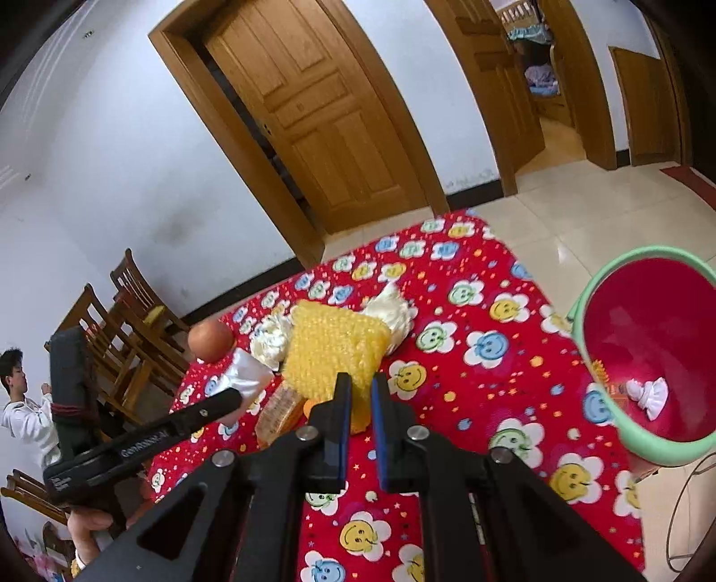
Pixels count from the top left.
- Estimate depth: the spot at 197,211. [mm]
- 1469 mm
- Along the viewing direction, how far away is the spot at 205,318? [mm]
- 2171 mm
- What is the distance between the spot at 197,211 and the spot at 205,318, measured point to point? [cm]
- 104.6 cm
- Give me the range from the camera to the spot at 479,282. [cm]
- 26.3 cm
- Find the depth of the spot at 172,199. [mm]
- 1394 mm
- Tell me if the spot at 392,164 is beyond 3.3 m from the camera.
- No
